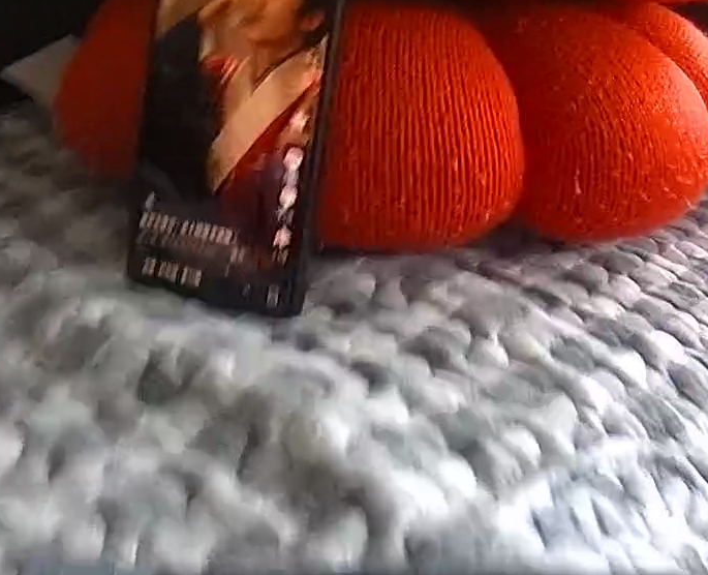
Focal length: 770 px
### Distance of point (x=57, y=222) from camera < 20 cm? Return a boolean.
False

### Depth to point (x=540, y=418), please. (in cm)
23.4 cm

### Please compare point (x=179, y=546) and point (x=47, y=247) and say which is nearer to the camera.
Point (x=179, y=546)

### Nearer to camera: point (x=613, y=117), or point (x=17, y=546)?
Point (x=17, y=546)

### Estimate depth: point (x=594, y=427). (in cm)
23.5 cm

